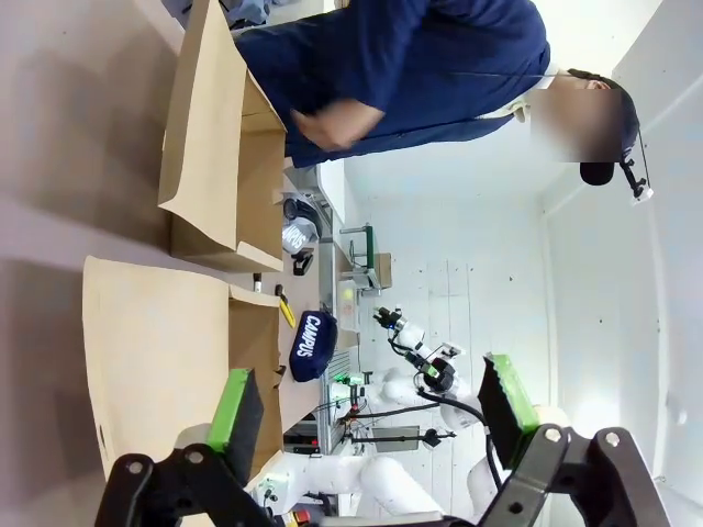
Q: What depth would a depth sensor at the camera report for the surface at 499,233? Answer in centimetres. A rough figure will do. Reply in plain English.
A: Estimated at 376 cm.
Q: In this picture, how far from the camera is the surface at 99,322? Answer in centimetres. A rough figure will do. Reply in plain English.
A: Somewhere near 22 cm.
Q: Estimate the camera's range to the surface at 119,157. Answer in centimetres. A rough figure will do. Reply in plain English.
A: Roughly 34 cm.
Q: In this image, is the surface at 185,175 over 35 cm away from the camera?
A: no
Q: I need the actual distance from the surface at 196,259 to the surface at 650,407, not the on-screen one. Answer in centimetres. A rough figure will do. Reply in plain English.
A: They're about 242 cm apart.
Q: Would the surface at 650,407 be farther from the viewpoint than the surface at 196,259?
A: yes
Q: What distance is there between the surface at 499,233 and the surface at 301,323? Answer in centimetres. A rough figure will do. Reply in plain English.
A: That's roughly 322 cm.
Q: How far back from the lens is the surface at 301,323? Answer in centimetres. A rough figure will do. Reply in plain English.
A: 101 cm from the camera.
